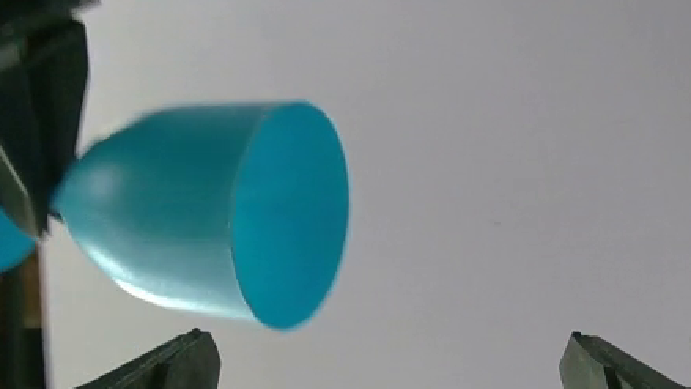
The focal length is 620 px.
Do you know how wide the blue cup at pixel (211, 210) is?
roughly 7.0 cm
